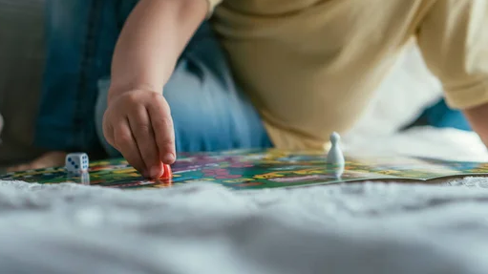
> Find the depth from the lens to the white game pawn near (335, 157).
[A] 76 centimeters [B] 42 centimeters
A
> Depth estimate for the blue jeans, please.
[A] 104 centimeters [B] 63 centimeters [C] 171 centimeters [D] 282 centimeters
A
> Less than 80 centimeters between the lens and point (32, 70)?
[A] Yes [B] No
B
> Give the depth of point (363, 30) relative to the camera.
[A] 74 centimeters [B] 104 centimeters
B
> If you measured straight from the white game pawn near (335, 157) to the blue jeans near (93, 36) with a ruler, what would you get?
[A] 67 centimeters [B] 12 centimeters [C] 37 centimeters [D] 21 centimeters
C
